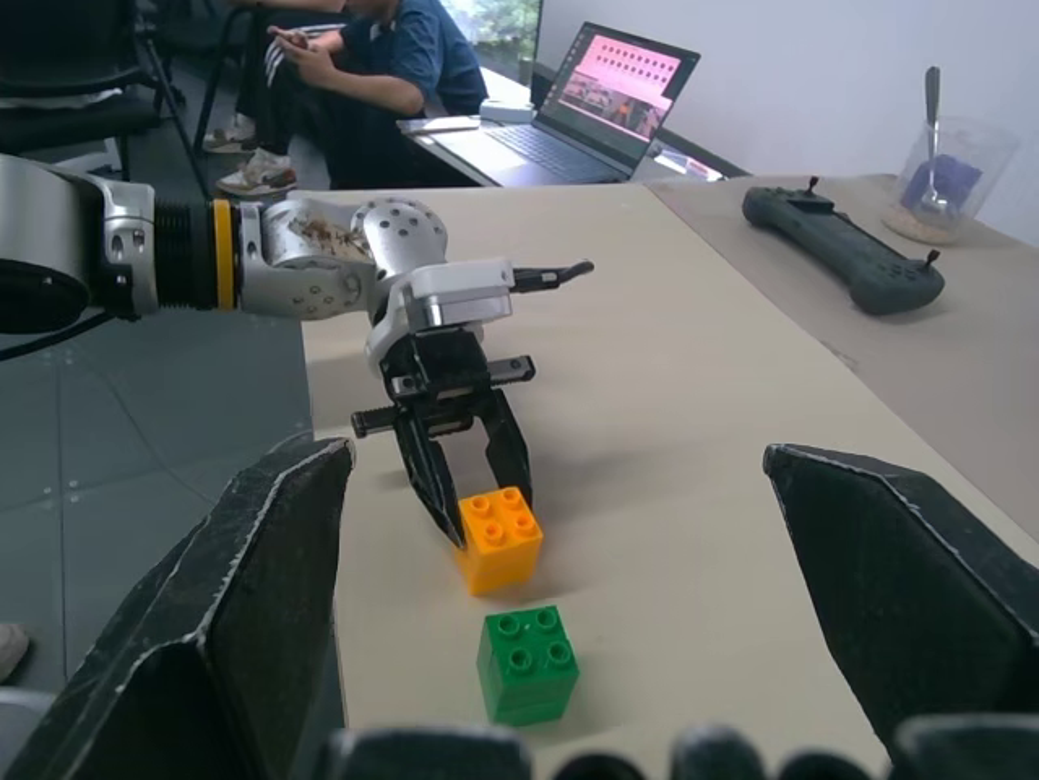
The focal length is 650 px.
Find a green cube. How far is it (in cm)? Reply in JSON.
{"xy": [526, 663], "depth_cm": 23.5}
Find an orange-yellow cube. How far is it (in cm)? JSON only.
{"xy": [497, 540], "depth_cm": 28.1}
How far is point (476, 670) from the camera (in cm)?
27.3
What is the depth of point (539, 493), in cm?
35.4
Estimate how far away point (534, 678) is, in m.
0.23
